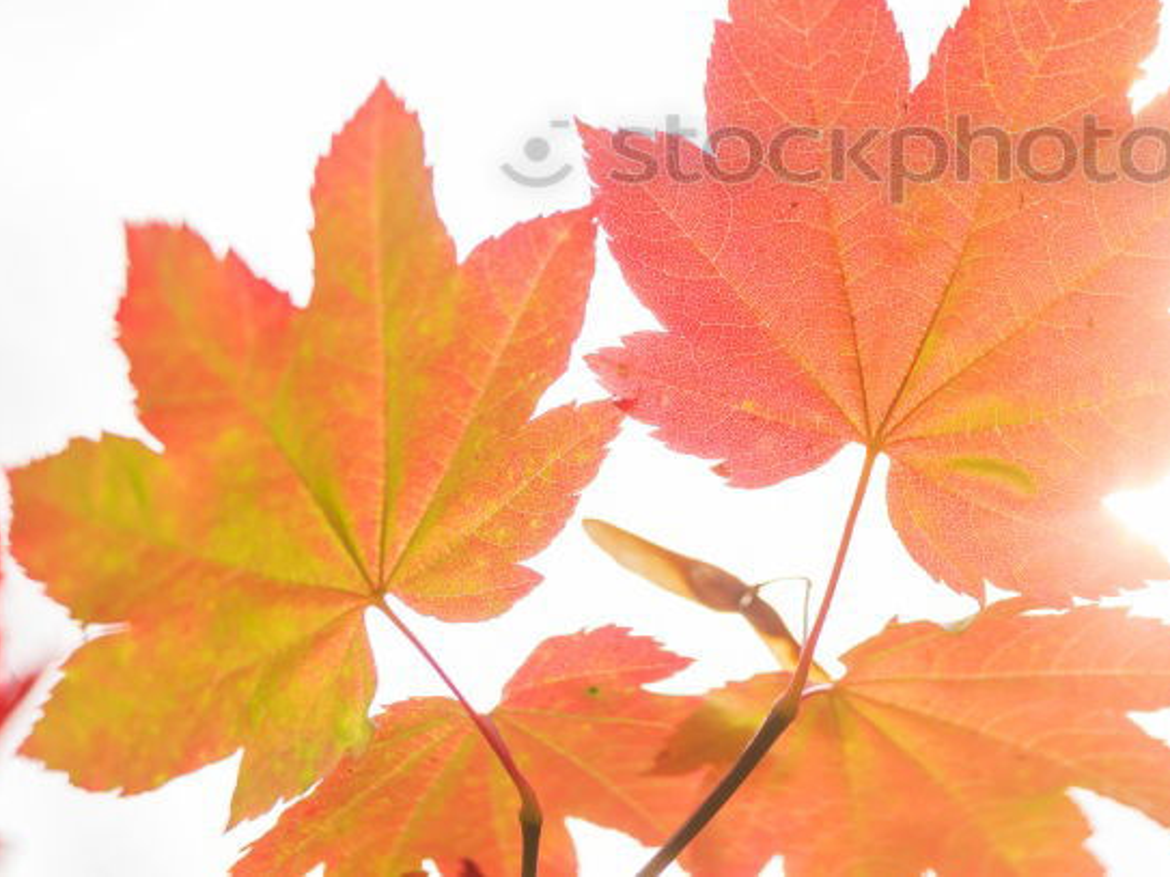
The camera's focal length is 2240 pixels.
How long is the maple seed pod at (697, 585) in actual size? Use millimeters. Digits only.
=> 30
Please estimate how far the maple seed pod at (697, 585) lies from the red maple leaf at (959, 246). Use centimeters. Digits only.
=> 6.2
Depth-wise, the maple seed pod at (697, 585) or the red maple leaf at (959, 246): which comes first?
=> maple seed pod
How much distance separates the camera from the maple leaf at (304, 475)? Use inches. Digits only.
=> 10.0
